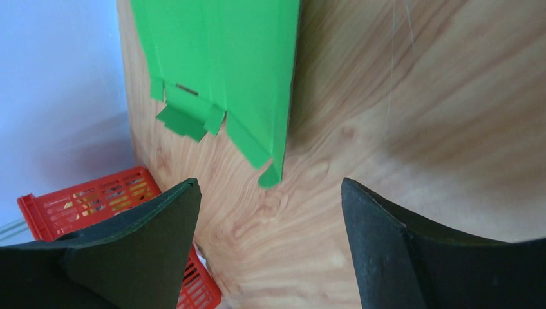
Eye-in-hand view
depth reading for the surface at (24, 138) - 53cm
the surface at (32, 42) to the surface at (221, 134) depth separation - 9cm
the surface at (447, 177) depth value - 13cm
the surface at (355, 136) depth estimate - 16cm
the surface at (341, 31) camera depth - 14cm
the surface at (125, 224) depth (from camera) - 8cm
